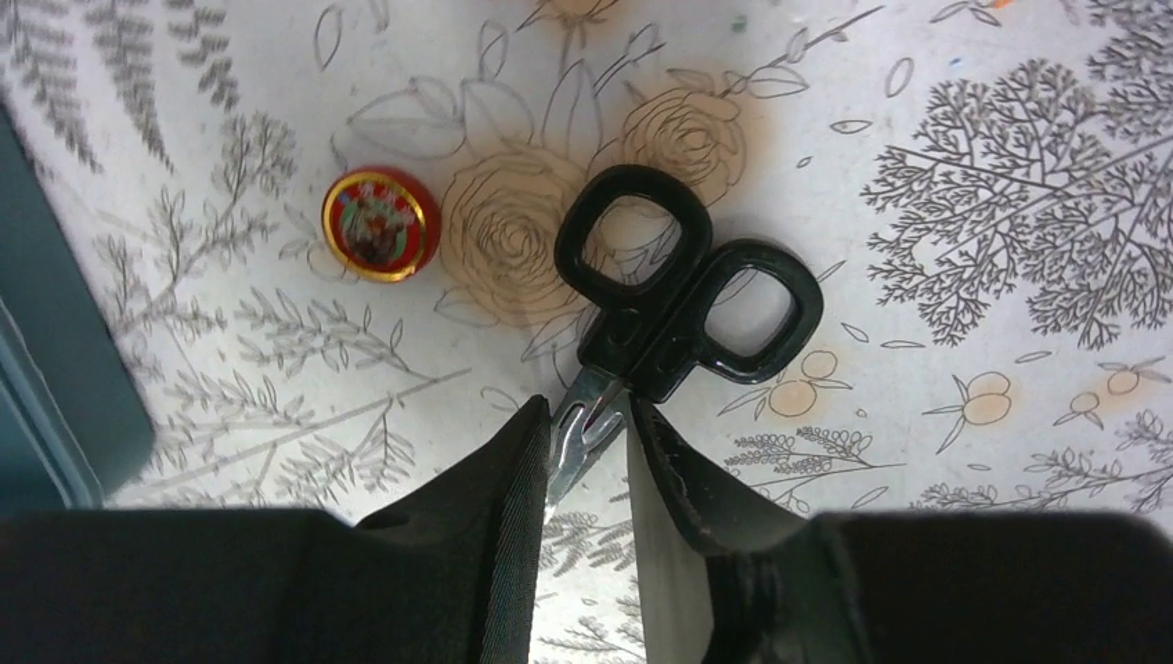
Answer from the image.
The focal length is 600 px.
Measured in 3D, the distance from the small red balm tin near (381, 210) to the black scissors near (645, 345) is 2.6 inches.
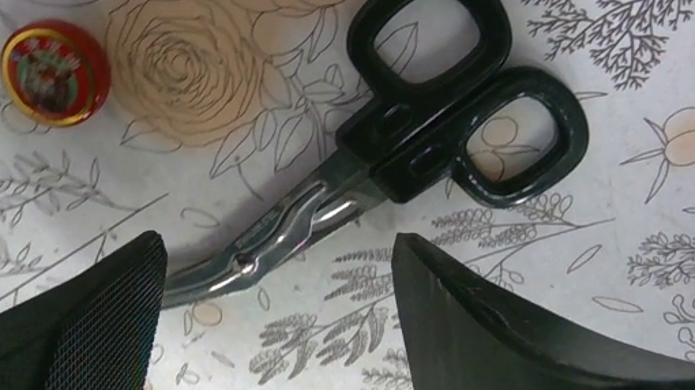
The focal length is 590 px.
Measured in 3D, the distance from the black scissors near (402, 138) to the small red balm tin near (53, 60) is 3.3 inches.
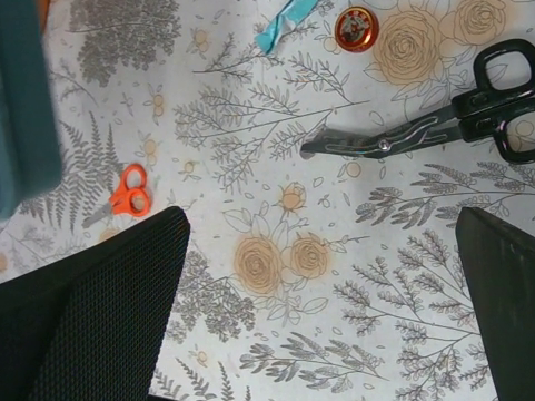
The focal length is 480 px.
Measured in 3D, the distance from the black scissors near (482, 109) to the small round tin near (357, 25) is 3.4 inches.
